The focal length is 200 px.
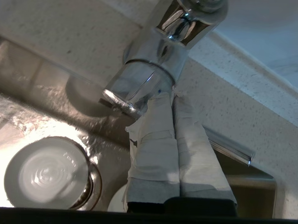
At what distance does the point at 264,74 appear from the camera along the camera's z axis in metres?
0.277

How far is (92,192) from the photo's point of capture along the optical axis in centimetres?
39.8

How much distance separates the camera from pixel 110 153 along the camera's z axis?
430mm

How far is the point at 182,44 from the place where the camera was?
179 mm

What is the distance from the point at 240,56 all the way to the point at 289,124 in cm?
17.1

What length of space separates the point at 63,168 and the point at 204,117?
292 millimetres

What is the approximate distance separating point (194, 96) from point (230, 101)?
0.206 feet

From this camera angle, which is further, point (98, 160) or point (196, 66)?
point (98, 160)

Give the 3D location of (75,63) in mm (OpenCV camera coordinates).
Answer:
(-83, -54, 224)

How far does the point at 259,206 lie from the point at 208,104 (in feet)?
0.663

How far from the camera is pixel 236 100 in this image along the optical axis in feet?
1.003

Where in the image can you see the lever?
[228, 149]

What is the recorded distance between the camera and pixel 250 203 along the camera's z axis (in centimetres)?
34.6

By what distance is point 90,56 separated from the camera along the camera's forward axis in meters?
0.232

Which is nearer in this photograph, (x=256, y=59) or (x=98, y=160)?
(x=256, y=59)

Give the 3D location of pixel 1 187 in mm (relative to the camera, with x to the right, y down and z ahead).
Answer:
(-264, 134, 355)

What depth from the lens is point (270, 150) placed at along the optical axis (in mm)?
312
